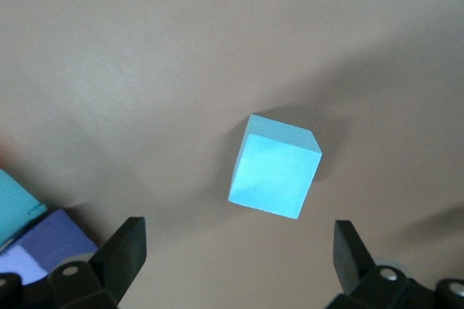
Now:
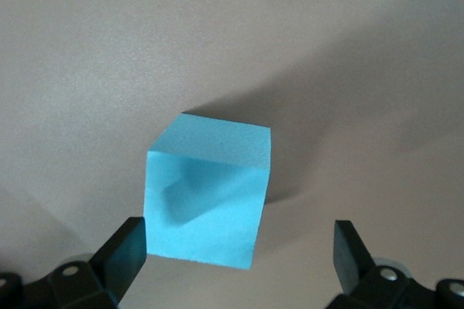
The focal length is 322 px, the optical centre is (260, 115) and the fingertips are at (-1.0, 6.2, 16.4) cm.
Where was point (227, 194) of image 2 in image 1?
[292, 166]
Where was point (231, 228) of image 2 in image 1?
[290, 189]
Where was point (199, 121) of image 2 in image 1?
[266, 121]
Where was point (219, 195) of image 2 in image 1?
[287, 166]
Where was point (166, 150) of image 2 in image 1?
[258, 135]
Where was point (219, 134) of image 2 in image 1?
[283, 130]
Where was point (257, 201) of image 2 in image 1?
[310, 172]
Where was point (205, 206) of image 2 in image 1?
[276, 173]
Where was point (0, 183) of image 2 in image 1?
[105, 150]
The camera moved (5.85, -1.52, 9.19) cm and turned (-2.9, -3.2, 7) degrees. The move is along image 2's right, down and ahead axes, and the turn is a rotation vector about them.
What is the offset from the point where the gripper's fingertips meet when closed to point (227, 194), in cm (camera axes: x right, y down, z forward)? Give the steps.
In image 1: (292, 166)
Lens distortion: small
Corrected for the turn = (292, 166) rotated by (2.9, 3.2, -7) degrees = (315, 144)
Parallax in x = 315 − 227 = 88 px
Pixels from centre = 315 − 260 = 55 px
Depth = (focal length × move right − pixels from centre × move ahead) ÷ parallax = (322 × 5.85 − 55 × 9.19) ÷ 88 = (1883.7 − 505.45) ÷ 88 = 1378.25 ÷ 88 = 15.7 cm
Right of the camera = (x − centre x) × depth ÷ focal length = (227 − 260) × 15.7 ÷ 322 = -1.6 cm
Down from the camera = (y − centre y) × depth ÷ focal length = (194 − 115) × 15.7 ÷ 322 = 3.9 cm
From the fingertips = (right, down, depth) − fingertips = (-1.6, 3.9, 15.7) − (-1.0, 6.2, 16.4) = (-0.6, -2.3, -0.7) cm
Between the fingers? no
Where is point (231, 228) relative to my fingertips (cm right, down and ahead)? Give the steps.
In image 1: (290, 189)
Lens distortion: small
Corrected for the turn = (290, 189) rotated by (2.9, 3.2, -7) degrees = (316, 167)
Parallax in x = 316 − 231 = 85 px
Pixels from centre = 316 − 260 = 56 px
Depth = (focal length × move right − pixels from centre × move ahead) ÷ parallax = (322 × 5.85 − 56 × 9.19) ÷ 85 = (1883.7 − 514.64) ÷ 85 = 1369.06 ÷ 85 = 16.1 cm
Right of the camera = (x − centre x) × depth ÷ focal length = (231 − 260) × 16.1 ÷ 322 = -1.5 cm
Down from the camera = (y − centre y) × depth ÷ focal length = (228 − 115) × 16.1 ÷ 322 = 5.7 cm
From the fingertips = (right, down, depth) − fingertips = (-1.5, 5.7, 16.1) − (-1.0, 6.2, 16.4) = (-0.5, -0.5, -0.3) cm
Between the fingers? yes
